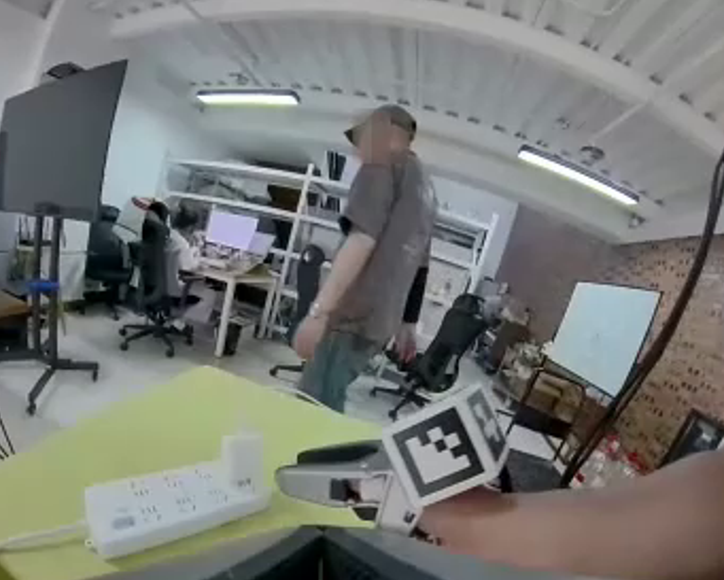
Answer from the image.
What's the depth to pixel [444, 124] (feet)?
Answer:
~11.4 feet
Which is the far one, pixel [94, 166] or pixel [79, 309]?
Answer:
pixel [79, 309]
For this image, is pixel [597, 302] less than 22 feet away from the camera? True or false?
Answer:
true
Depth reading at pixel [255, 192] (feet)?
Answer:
~15.1 feet
